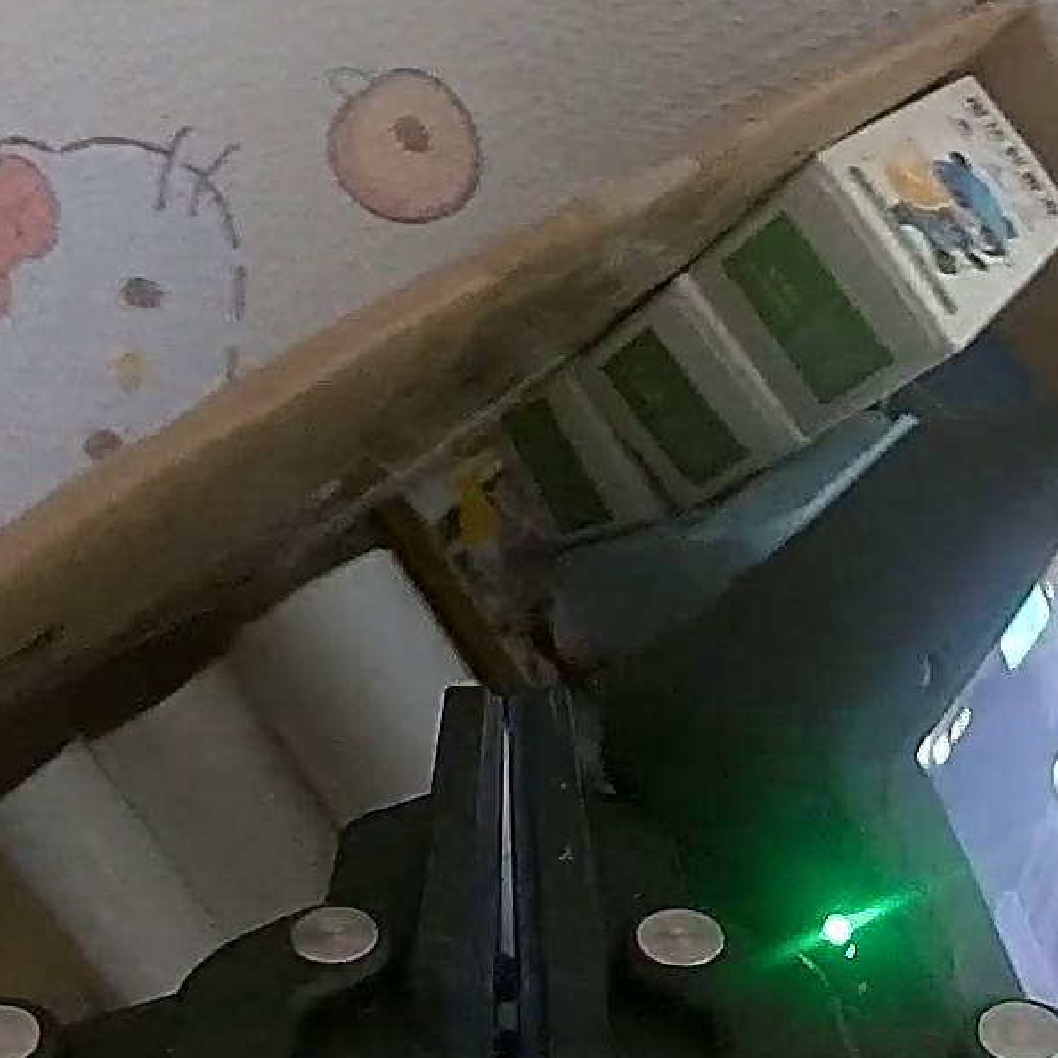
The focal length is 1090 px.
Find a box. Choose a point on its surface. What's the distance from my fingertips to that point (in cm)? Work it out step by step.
Where the fingertips would meet: at (527, 719), depth ≈ 13.1 cm
Box: at (886, 253), depth ≈ 21.0 cm
Ahead = object depth - fingertip depth = 21.0 - 13.1 = 7.9 cm
Right of the fingertips ≈ 7.2 cm
Down from the fingertips ≈ -7.1 cm
Straight-line distance = sqrt(ahead^2 + right^2 + down^2) = sqrt(7.9^2 + 7.2^2 + (-7.1)^2) = 12.8 cm
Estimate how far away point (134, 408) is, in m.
0.299
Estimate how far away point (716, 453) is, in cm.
26.1
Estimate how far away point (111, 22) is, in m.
0.315
